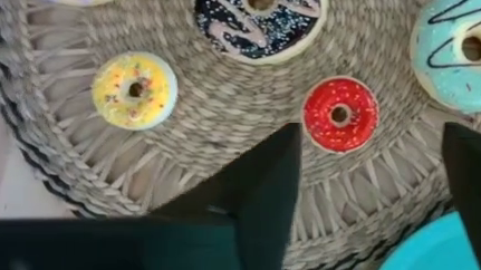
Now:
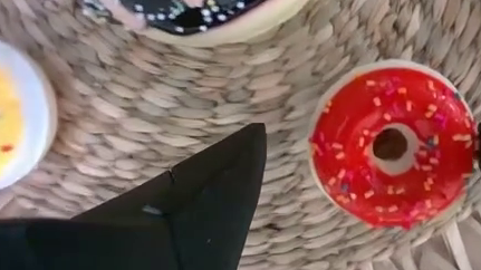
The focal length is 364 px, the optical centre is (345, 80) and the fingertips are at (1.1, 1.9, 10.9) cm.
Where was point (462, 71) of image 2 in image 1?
[374, 84]
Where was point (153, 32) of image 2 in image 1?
[241, 57]
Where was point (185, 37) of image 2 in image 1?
[254, 59]
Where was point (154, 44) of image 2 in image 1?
[228, 62]
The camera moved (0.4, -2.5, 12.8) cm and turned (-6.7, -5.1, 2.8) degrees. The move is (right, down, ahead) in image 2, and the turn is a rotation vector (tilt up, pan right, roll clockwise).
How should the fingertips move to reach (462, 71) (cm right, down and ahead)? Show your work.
Same point in image 1: (374, 84)
Lens distortion: small
With the camera's turn undone = (374, 84) rotated by (6.7, 5.1, -2.8) degrees = (406, 39)
Shift in x = 406 - 462 = -56 px
Pixels from centre = 406 - 345 = 61 px
Depth = (focal length * move right - pixels from centre * move ahead) / shift = (364 * 0.4 - 61 * 12.8) / (-56) = (145.6 - 780.8) / (-56) = -635.2 / (-56) = 11.3 cm
Right of the camera = (x - centre x) * depth / focal length = (462 - 345) * 11.3 / 364 = 3.6 cm
Down from the camera = (y - centre y) * depth / focal length = (71 - 80) * 11.3 / 364 = -0.3 cm
From the fingertips = (right, down, depth) - fingertips = (3.6, -0.3, 11.3) - (1.1, 1.9, 10.9) = (2.5, -2.2, 0.4) cm
Would the fingertips close on that exact spot? no
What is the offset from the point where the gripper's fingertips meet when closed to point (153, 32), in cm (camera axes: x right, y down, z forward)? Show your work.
Same point in image 1: (241, 57)
Lens distortion: small
With the camera's turn undone = (241, 57) rotated by (6.7, 5.1, -2.8) degrees = (272, 19)
Shift in x = 272 - 153 = 119 px
Pixels from centre = 272 - 345 = -73 px
Depth = (focal length * move right - pixels from centre * move ahead) / shift = (364 * 0.4 - (-73) * 12.8) / 119 = (145.6 - (-934.4)) / 119 = 1080 / 119 = 9.1 cm
Right of the camera = (x - centre x) * depth / focal length = (153 - 345) * 9.1 / 364 = -4.8 cm
Down from the camera = (y - centre y) * depth / focal length = (32 - 80) * 9.1 / 364 = -1.2 cm
From the fingertips = (right, down, depth) - fingertips = (-4.8, -1.2, 9.1) - (1.1, 1.9, 10.9) = (-5.9, -3.1, -1.8) cm
Would the fingertips close on that exact spot? no
